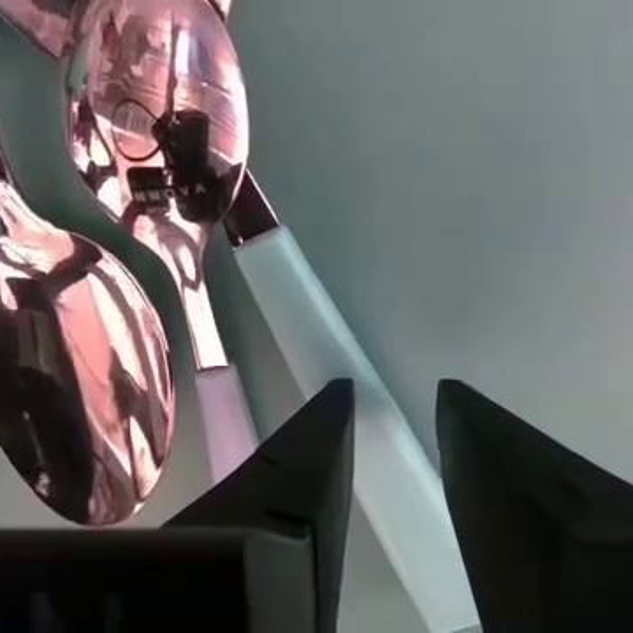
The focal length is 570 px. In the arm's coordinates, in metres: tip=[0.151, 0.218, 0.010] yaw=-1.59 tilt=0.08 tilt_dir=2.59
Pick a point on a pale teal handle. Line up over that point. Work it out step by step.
Pale teal handle: pixel (400, 493)
Spot straight below the gripper: (405, 384)
Gap right in the image ≈ -0.001 m
Gap up in the image ≈ -0.024 m
Image right, in the arm's axes = (cos(yaw), sin(yaw)) = (cos(-1.59), sin(-1.59)) = (-0.019, -1.000)
Image up, in the arm's axes = (-sin(yaw), cos(yaw)) = (1.000, -0.019)
Move = gap right × image right + gap up × image up = -0.001 × (-0.019, -1.000) + (-0.024) × (1.000, -0.019) = (-0.024, 0.001) m
Target = tip + move = (0.151, 0.218) + (-0.024, 0.001) = (0.127, 0.219) m
Length of the move = √((-0.024)² + 0.001²) = 0.024 m
Lined up to begin with (within 0.02 m)? 0.024 ≥ 0.02, so no
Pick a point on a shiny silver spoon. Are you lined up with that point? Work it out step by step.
Shiny silver spoon: pixel (64, 343)
Spot straight below the gripper: (405, 384)
Gap right in the image ≈ -0.061 m
Gap up in the image ≈ 0.015 m
Image right, in the arm's axes = (cos(yaw), sin(yaw)) = (cos(-1.59), sin(-1.59)) = (-0.019, -1.000)
Image up, in the arm's axes = (-sin(yaw), cos(yaw)) = (1.000, -0.019)
Move = gap right × image right + gap up × image up = -0.061 × (-0.019, -1.000) + 0.015 × (1.000, -0.019) = (0.016, 0.061) m
Target = tip + move = (0.151, 0.218) + (0.016, 0.061) = (0.167, 0.279) m
Length of the move = √(0.016² + 0.061²) = 0.063 m
Lined up (within 0.02 m)? 0.063 ≥ 0.02, so no
